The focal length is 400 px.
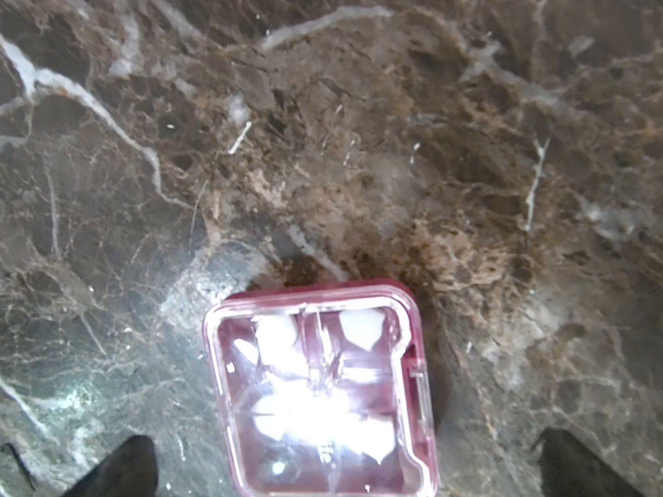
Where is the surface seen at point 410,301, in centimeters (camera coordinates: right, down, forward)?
(2.3, 1.4, 11.5)

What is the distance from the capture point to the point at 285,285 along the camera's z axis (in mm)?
139

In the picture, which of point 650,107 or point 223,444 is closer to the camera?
point 650,107

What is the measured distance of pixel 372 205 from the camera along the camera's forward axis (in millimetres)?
126

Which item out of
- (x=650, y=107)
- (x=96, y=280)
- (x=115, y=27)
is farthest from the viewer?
(x=96, y=280)

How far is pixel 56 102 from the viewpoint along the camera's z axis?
14.4cm

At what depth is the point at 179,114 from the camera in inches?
5.29

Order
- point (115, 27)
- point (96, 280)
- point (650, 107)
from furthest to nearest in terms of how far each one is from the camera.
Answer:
1. point (96, 280)
2. point (115, 27)
3. point (650, 107)

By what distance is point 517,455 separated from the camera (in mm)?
134

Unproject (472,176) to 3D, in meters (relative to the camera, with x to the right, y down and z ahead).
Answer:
(0.043, -0.020, 0.118)

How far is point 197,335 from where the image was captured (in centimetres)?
15.2

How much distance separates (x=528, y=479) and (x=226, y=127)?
149 millimetres

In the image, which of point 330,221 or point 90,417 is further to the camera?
point 90,417

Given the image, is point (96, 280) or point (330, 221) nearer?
point (330, 221)

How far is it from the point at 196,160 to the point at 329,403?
0.290 feet

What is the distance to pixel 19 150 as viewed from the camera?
0.497 feet

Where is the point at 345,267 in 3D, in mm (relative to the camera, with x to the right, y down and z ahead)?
(5, 6, 133)

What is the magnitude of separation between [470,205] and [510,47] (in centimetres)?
4.3

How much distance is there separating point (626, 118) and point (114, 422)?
20.8 centimetres

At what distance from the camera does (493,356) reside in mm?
128

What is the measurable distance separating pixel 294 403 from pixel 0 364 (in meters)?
0.14

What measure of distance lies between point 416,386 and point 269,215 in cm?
6.9

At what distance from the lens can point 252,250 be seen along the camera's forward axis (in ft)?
0.46
